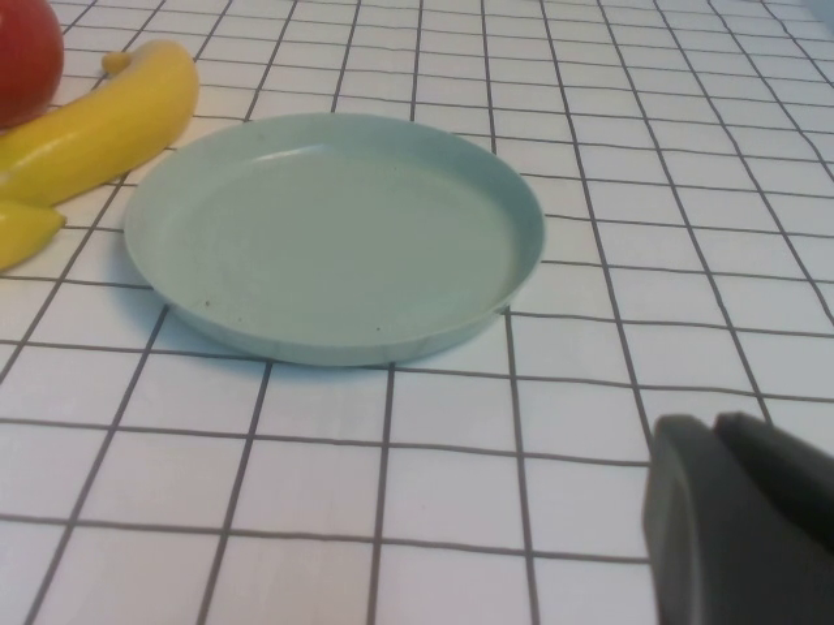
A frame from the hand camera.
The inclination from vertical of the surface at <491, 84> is 90°.
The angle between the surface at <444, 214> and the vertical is 89°.
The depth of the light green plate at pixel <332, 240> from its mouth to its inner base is 1.5 centimetres.
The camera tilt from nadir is 49°.
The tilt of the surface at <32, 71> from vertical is 2°.
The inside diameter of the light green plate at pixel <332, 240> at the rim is 18.0 centimetres.
